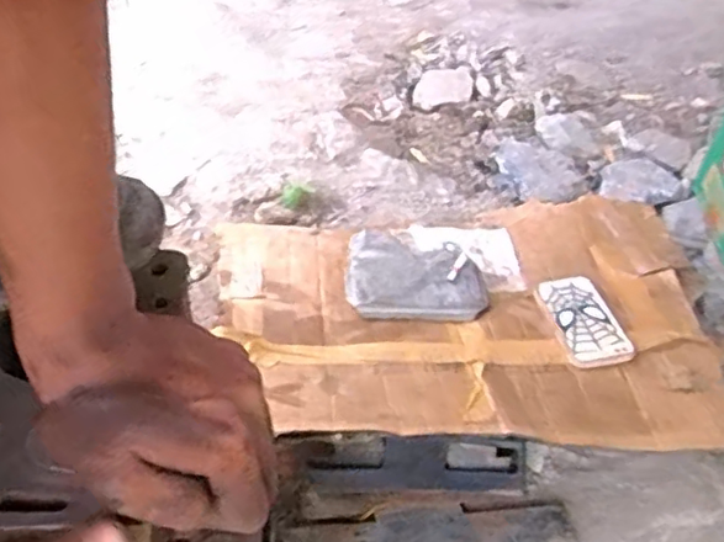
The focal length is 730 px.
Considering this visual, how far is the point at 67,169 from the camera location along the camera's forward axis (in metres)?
0.272

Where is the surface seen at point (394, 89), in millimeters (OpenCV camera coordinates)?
(64, -366, 1478)

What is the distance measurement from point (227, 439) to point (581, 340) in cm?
72.9

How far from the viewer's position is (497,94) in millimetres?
1461

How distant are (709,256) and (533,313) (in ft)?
1.067

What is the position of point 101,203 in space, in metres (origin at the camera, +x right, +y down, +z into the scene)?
(-0.109, -0.028, 0.301)

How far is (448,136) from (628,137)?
0.334 meters

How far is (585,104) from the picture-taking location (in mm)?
1445

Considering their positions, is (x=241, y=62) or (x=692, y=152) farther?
(x=241, y=62)

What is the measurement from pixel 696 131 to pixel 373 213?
650mm

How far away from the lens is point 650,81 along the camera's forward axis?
4.846 feet

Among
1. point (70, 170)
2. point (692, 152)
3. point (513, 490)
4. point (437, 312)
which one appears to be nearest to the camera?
point (70, 170)

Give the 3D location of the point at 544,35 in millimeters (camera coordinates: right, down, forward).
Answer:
(386, -501, 1580)

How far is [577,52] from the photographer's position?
5.066 feet

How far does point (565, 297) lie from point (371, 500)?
39.9cm

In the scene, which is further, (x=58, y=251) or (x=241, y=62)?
(x=241, y=62)

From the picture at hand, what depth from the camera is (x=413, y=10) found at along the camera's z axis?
1677 millimetres

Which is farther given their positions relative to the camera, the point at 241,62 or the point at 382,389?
the point at 241,62

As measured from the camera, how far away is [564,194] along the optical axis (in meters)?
1.263

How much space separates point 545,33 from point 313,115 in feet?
1.888

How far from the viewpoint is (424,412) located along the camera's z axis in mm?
849

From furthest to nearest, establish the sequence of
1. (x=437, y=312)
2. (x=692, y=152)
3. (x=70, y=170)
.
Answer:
1. (x=692, y=152)
2. (x=437, y=312)
3. (x=70, y=170)

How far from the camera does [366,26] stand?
1.612 m
